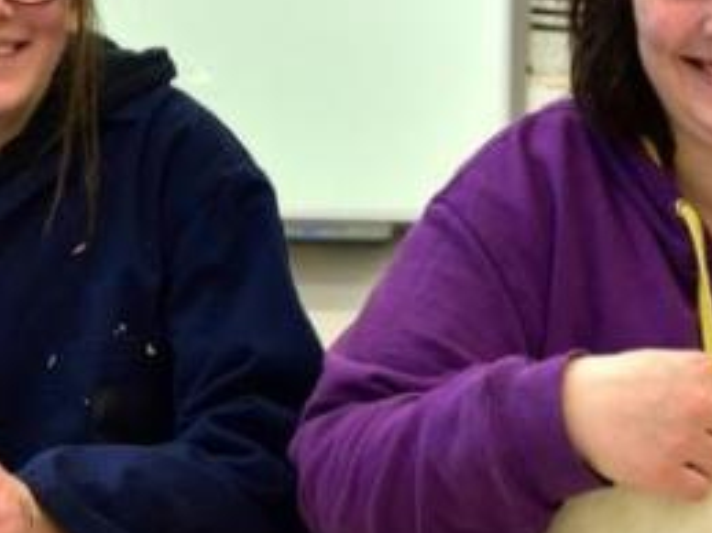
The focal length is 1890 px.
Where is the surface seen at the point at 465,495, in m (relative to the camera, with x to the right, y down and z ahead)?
(0.08, 0.16, 1.29)

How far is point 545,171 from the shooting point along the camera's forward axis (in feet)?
5.01

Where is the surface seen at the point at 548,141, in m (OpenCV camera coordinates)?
(0.16, -0.10, 1.55)

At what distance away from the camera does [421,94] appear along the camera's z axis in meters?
4.97

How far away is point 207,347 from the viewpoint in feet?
5.38

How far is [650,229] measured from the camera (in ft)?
4.96

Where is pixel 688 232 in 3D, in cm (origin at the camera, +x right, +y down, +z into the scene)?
(27, -3, 151)

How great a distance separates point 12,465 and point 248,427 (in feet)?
0.75

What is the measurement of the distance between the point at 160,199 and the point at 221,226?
0.21ft

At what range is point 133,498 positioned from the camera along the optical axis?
1493 millimetres

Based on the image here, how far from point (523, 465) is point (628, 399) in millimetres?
87

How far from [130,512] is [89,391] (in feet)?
0.70

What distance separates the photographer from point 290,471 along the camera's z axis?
1589mm

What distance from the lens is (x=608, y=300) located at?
59.0 inches

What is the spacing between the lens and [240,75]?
5.03 metres

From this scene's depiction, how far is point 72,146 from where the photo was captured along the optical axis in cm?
168
